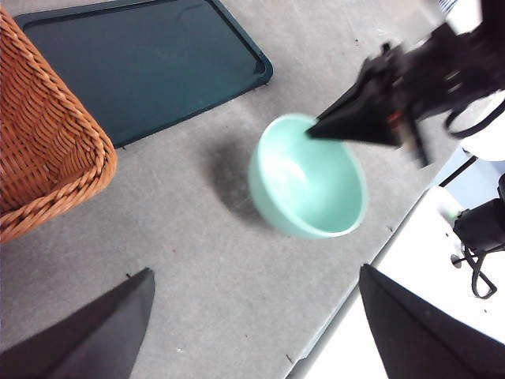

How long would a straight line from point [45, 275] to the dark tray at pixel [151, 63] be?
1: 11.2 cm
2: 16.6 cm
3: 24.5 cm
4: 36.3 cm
3
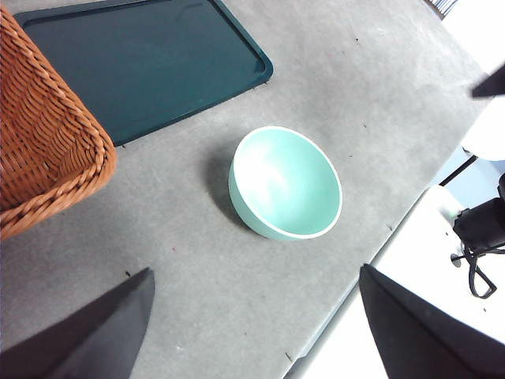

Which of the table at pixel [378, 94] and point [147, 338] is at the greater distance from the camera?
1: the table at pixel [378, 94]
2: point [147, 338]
1
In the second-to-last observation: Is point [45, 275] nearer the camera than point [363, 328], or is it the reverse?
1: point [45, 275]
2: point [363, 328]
1
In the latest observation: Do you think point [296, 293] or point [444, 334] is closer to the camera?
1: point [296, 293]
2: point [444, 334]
2
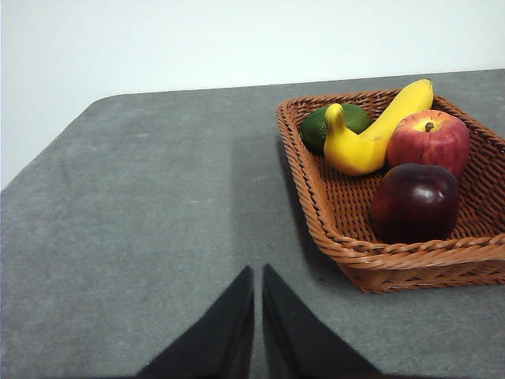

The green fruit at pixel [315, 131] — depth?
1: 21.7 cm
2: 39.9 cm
2
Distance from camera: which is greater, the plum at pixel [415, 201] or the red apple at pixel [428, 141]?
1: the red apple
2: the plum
1
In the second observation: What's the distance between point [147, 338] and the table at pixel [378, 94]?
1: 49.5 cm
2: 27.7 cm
1
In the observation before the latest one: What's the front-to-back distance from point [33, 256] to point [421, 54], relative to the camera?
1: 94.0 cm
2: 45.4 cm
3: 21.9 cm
2
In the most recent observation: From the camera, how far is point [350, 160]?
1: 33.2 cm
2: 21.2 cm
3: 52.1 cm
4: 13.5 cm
1
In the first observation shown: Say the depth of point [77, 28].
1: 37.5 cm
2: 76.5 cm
1
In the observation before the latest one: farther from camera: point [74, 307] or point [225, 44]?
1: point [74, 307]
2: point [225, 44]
2
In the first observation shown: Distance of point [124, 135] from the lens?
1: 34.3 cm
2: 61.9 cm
1
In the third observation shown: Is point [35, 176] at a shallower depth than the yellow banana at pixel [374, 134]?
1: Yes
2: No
2
